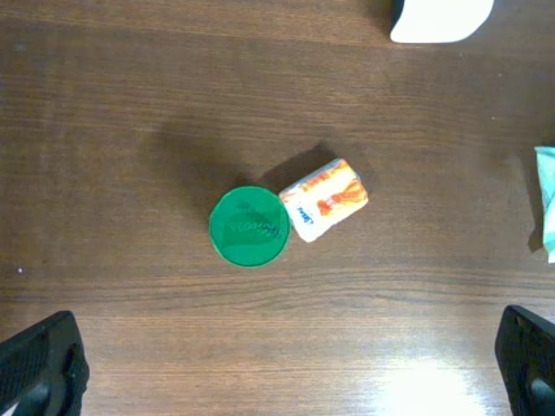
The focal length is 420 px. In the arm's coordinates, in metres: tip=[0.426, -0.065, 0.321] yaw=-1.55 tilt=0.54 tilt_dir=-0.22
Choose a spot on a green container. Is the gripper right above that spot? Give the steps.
Green container: at (248, 216)
Spot straight below the gripper: (248, 244)
Gap right in the picture ≈ 0.000 m
Gap up in the picture ≈ 0.023 m
Picture right, in the arm's axes = (cos(yaw), sin(yaw)) = (cos(-1.55), sin(-1.55)) = (0.021, -1.000)
Picture up, in the arm's axes = (-sin(yaw), cos(yaw)) = (1.000, 0.021)
Move = gap right · picture right + gap up · picture up = 0.000 · (0.021, -1.000) + 0.023 · (1.000, 0.021) = (0.023, 0.000) m
Goal = tip + move = (0.426, -0.065) + (0.023, 0.000) = (0.449, -0.065) m
Distance to move = √(0.023² + 0.000²) = 0.023 m
Lined up (within 0.02 m)? 0.023 ≥ 0.02, so no
